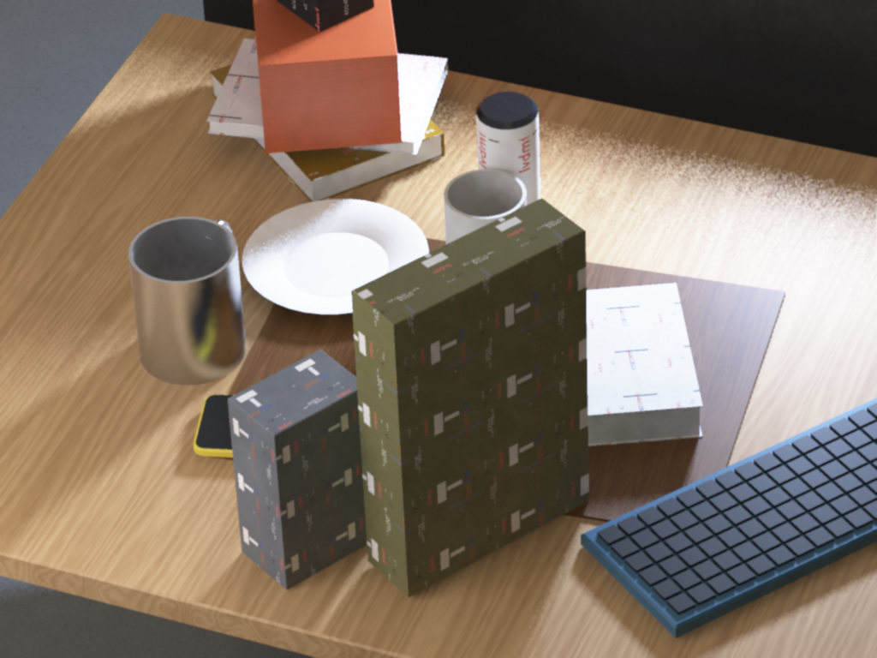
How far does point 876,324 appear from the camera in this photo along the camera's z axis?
3.15 metres

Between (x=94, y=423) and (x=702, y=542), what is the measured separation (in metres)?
0.53

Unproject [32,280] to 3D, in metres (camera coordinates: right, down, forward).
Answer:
(-0.352, -0.042, 3.233)

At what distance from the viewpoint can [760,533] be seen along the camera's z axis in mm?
2926

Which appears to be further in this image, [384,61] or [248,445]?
[384,61]

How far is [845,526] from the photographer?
2927 mm

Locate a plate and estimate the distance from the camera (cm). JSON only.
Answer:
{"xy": [328, 252], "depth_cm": 323.8}

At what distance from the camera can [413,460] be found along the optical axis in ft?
9.25

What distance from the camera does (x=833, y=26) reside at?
338.8cm

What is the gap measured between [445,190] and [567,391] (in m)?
0.33

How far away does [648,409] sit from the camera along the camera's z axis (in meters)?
3.01

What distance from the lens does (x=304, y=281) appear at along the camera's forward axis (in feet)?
10.52

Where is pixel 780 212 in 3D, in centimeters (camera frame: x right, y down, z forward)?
(30.1, -10.2, 327.1)

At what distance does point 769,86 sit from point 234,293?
635mm

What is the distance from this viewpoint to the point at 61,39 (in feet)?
16.31

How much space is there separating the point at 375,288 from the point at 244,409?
0.16 metres

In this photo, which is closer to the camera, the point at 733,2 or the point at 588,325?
the point at 588,325
